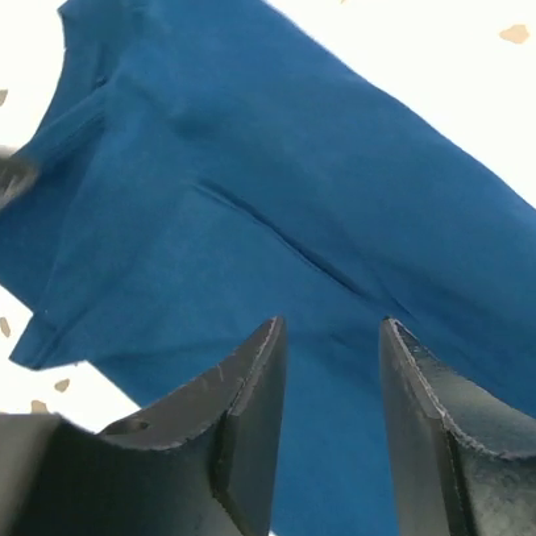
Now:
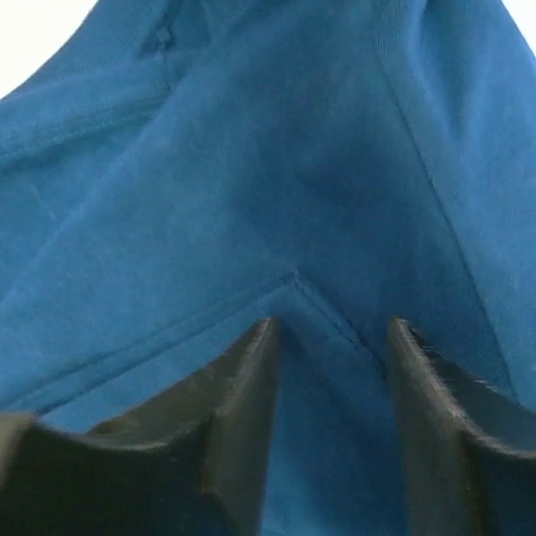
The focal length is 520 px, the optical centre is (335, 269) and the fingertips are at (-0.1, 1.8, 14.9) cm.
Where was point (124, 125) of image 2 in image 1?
[93, 137]
